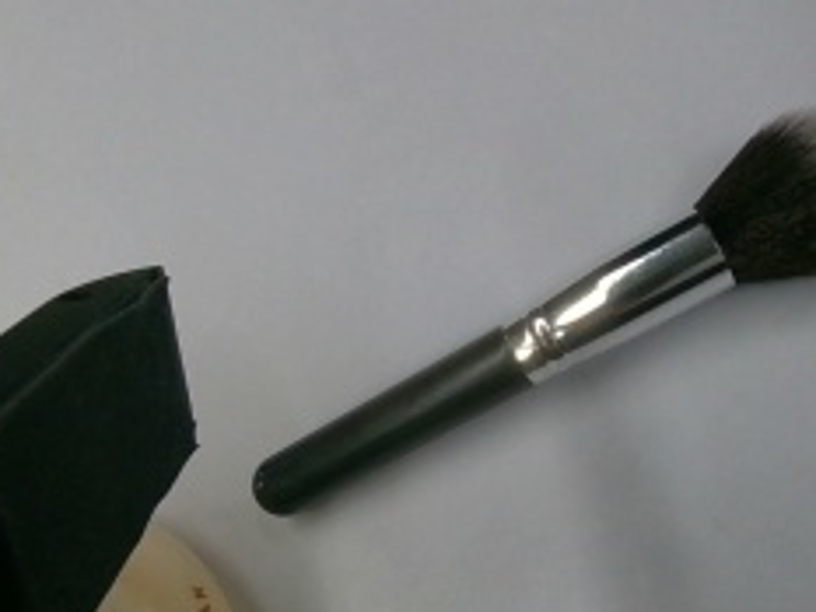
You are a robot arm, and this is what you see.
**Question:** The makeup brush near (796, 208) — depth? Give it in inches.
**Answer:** Somewhere near 6.1 inches.

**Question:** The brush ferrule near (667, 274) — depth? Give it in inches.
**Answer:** Somewhere near 6.5 inches.

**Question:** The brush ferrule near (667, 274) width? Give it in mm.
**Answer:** Around 17 millimetres, I'd say.

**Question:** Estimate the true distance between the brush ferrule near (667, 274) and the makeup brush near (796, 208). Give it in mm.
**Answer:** Around 29 millimetres, point to point.

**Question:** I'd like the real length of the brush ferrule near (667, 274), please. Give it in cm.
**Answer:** Roughly 5.0 centimetres at its longest.

